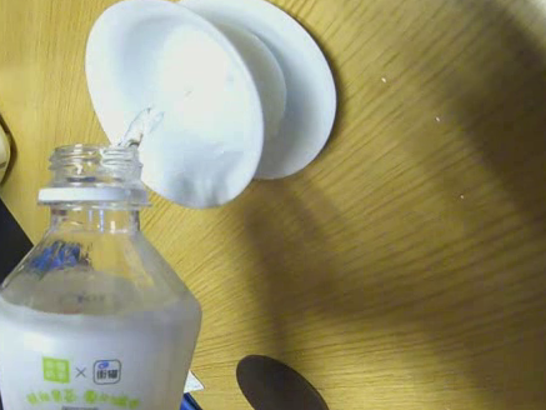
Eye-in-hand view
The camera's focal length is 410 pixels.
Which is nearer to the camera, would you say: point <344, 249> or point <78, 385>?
point <78, 385>

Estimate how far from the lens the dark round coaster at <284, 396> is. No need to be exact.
33 cm

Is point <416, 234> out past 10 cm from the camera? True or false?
true

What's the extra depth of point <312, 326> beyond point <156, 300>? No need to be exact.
18 cm

